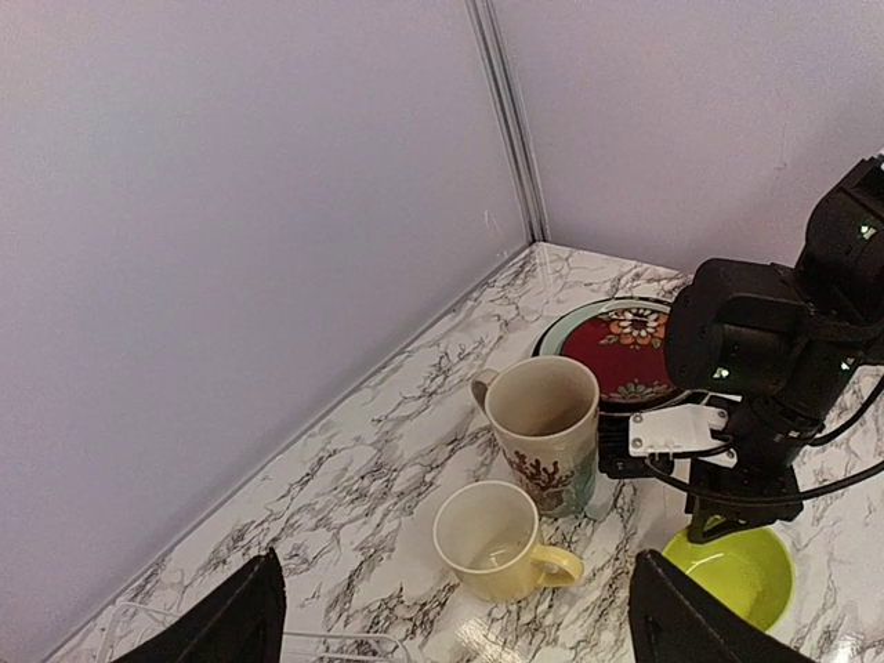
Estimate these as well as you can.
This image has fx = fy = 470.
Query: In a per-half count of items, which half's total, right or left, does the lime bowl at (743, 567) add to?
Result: right
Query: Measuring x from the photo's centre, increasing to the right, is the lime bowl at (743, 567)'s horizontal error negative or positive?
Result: positive
